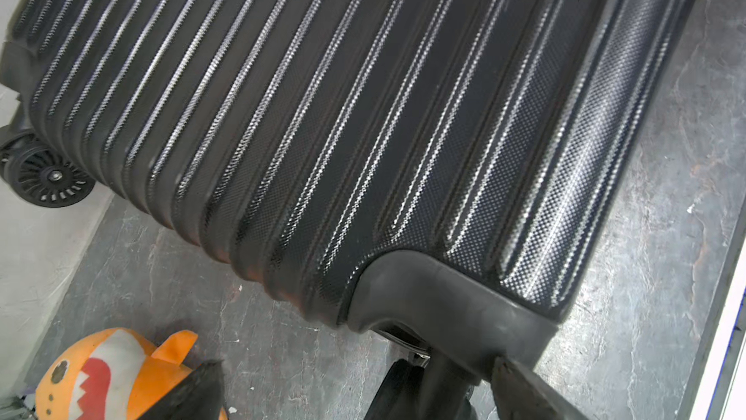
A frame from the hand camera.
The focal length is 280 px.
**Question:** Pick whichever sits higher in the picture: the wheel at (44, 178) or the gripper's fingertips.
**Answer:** The wheel at (44, 178) is higher in the picture.

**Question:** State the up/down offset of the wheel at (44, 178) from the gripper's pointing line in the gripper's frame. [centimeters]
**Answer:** Roughly 1.3 cm up.

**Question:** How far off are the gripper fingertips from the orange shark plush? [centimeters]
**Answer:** Around 33.6 cm to the orange shark plush.

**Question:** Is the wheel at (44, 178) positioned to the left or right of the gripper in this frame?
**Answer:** It's left for the wheel at (44, 178).

